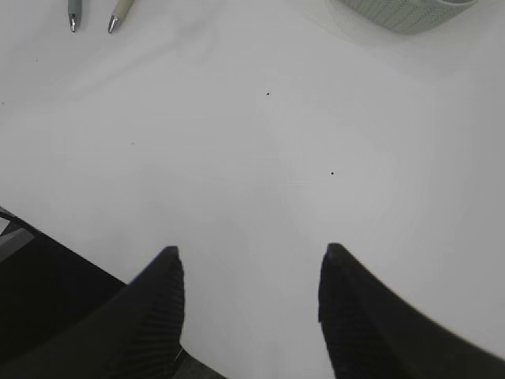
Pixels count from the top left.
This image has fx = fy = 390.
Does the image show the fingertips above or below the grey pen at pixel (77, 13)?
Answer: Below
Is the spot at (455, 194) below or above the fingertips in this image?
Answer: Above
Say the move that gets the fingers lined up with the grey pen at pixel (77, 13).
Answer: Left by 17 cm, then up by 6 cm
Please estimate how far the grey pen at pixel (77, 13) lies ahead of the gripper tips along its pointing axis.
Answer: Approximately 33 cm
